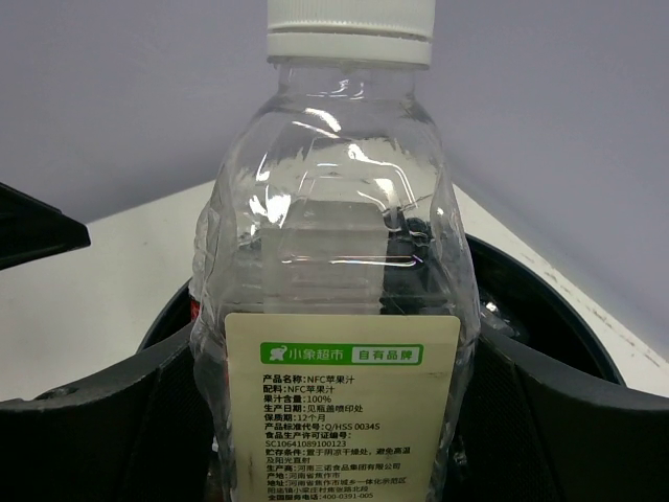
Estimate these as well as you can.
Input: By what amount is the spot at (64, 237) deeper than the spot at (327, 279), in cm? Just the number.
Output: 13.0
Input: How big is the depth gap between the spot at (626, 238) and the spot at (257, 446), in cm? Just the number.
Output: 40.8
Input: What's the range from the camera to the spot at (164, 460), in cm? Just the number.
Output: 8.5
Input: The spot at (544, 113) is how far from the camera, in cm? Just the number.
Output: 52.7
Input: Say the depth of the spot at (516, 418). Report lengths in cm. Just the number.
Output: 8.5
